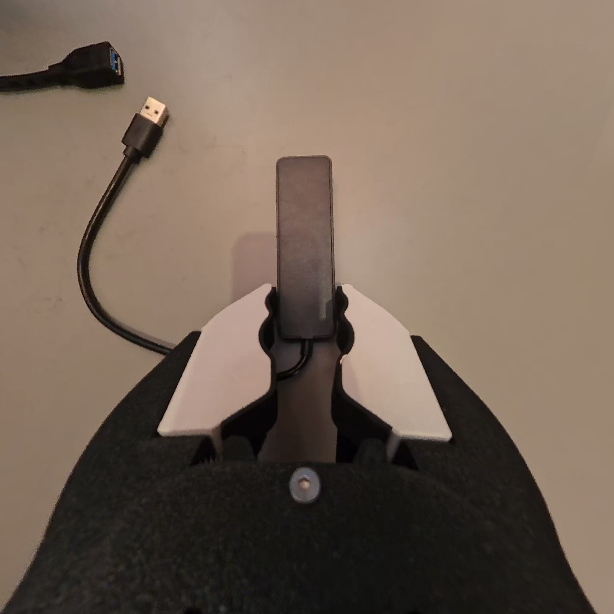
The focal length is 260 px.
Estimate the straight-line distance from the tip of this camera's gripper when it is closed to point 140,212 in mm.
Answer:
112

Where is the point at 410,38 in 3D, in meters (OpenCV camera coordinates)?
(0.062, -0.161, 0.154)

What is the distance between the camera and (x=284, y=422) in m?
0.143

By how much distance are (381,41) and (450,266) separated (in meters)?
0.142

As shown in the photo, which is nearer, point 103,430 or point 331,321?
point 103,430

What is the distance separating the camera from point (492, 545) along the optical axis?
0.042 m

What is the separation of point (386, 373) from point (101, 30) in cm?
26.6

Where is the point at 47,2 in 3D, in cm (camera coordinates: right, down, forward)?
(-16.9, -19.9, 16.8)

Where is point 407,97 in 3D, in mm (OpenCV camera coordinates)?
(59, -123, 152)

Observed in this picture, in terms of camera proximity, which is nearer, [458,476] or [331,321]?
[458,476]

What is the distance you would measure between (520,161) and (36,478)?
0.330 meters

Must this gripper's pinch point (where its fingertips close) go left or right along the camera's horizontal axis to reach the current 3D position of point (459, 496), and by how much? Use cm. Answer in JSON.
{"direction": "right", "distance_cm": 2.8}

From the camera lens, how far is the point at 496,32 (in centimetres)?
15.1

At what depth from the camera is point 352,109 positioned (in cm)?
15.3

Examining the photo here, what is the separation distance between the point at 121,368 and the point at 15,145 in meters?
0.159

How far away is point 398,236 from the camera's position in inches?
5.79

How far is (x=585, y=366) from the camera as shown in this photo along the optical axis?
0.448 ft

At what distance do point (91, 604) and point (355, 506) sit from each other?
0.134 ft

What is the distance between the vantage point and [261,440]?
140mm

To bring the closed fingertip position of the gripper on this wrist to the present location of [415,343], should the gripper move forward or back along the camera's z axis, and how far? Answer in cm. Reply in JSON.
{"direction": "back", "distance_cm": 5.4}

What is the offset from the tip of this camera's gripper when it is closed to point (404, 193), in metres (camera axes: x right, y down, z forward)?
(0.056, -0.056, 0.005)

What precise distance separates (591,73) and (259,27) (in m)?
0.196

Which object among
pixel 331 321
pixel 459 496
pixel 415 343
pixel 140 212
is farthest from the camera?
pixel 140 212

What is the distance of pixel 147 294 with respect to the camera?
15.2 centimetres

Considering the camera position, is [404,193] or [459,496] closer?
[459,496]

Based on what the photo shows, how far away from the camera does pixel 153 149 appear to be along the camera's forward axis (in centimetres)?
15.7

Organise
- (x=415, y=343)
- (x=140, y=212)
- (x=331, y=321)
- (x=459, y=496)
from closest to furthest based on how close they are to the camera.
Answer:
1. (x=459, y=496)
2. (x=415, y=343)
3. (x=331, y=321)
4. (x=140, y=212)
